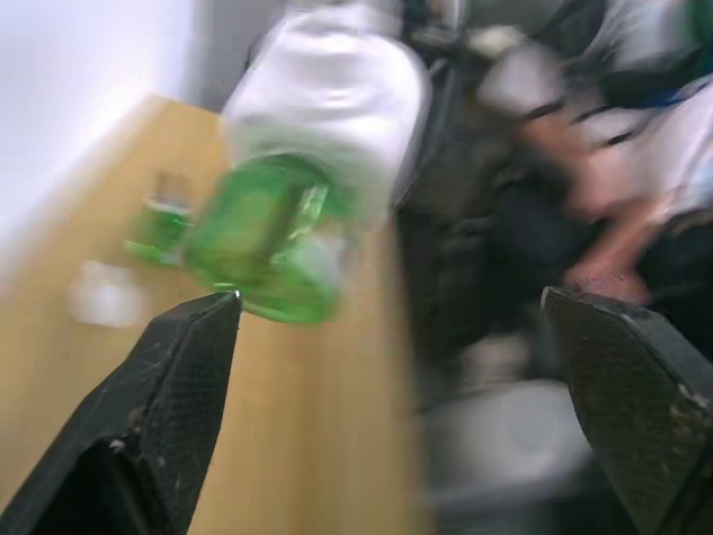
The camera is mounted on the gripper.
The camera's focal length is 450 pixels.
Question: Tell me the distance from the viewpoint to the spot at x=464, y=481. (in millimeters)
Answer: 370 millimeters

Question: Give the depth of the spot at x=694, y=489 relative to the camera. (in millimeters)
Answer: 62 millimeters

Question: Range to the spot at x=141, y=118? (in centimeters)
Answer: 48.7 centimeters

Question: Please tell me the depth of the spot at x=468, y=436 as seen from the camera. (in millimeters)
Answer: 383 millimeters

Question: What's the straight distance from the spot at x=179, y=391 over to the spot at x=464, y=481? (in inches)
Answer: 14.3 inches

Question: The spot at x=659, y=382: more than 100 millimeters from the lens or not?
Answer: no

